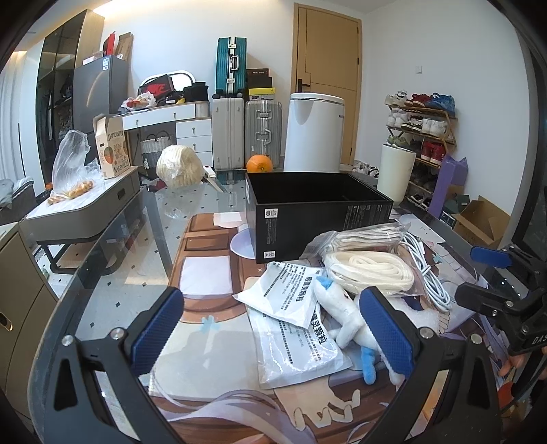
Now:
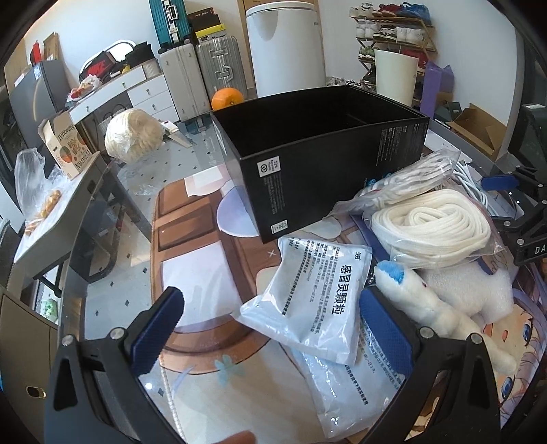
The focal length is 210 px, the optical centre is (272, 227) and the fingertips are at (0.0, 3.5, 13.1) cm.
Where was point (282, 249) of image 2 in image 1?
[267, 266]
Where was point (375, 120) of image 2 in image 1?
[354, 199]
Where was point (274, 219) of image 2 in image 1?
[267, 248]
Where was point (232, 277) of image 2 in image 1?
[231, 277]
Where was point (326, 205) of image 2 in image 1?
[303, 249]
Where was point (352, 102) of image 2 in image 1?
[347, 187]
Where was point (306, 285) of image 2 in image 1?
[280, 285]
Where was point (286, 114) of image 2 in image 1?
[296, 187]
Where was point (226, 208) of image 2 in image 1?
[238, 239]
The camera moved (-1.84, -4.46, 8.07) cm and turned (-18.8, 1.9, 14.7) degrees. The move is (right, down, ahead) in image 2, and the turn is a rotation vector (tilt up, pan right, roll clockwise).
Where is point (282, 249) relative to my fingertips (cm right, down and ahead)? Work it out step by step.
In image 1: (267, 266)
Lens distortion: small
Corrected for the turn = (267, 266) rotated by (18.8, -1.9, -14.7) degrees = (261, 198)
Parallax in y = 198 - 249 = -51 px
Pixels from centre = 198 - 227 = -29 px
Depth = (focal length · move down - pixels from centre · move ahead) / parallax = (210 · (-4.46) - (-29) · 8.07) / (-51) = (-936.6 - (-234.03)) / (-51) = -702.57 / (-51) = 13.8 cm
Right of the camera = (x - centre x) · depth / focal length = (282 - 272) · 13.8 / 210 = 0.7 cm
Down from the camera = (y - centre y) · depth / focal length = (249 - 227) · 13.8 / 210 = 1.4 cm
Offset = (right, down, depth) - fingertips = (0.7, 1.4, 13.8) - (0.0, 3.5, 13.1) = (0.7, -2.1, 0.7) cm
Would closing now pinch that exact spot? maybe
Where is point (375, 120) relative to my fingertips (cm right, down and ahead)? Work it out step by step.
In image 1: (354, 199)
Lens distortion: too large to triangulate
Estimated depth ≈ 19.7 cm
Right of the camera ≈ 11.8 cm
Down from the camera ≈ -12.3 cm
Offset = (right, down, depth) - fingertips = (11.8, -12.3, 19.7) - (0.0, 3.5, 13.1) = (11.8, -15.8, 6.6) cm
Would closing now pinch that exact spot? no
